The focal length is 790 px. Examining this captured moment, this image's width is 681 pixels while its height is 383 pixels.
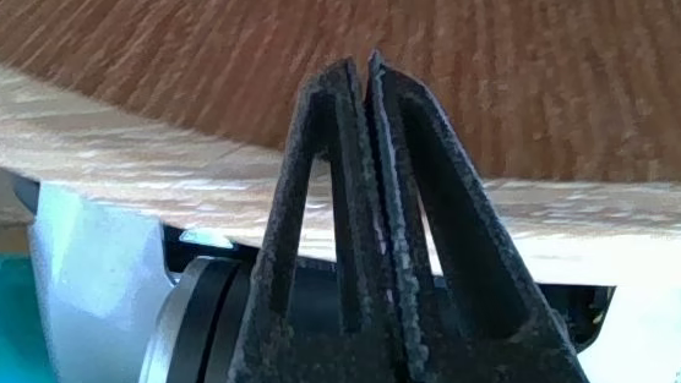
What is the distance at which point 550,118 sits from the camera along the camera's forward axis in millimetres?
138

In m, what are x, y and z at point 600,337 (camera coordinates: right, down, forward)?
(0.196, 0.109, 0.627)

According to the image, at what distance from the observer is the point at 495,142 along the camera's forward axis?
13.6cm

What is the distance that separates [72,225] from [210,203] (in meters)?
0.536

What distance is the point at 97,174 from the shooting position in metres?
0.130

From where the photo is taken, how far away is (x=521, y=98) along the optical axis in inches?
5.62

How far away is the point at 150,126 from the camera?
13.2 centimetres

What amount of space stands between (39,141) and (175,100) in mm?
24

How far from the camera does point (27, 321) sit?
0.844 m

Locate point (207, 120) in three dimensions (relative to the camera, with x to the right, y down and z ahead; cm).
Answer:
(-2.3, -1.2, 13.4)

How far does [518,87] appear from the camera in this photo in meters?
0.145

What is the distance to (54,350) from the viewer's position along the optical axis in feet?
2.353

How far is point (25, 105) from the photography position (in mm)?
131

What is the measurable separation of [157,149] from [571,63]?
0.077m

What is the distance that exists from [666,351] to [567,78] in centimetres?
54.7

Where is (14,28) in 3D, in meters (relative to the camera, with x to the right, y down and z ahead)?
(-0.060, -0.030, 0.139)
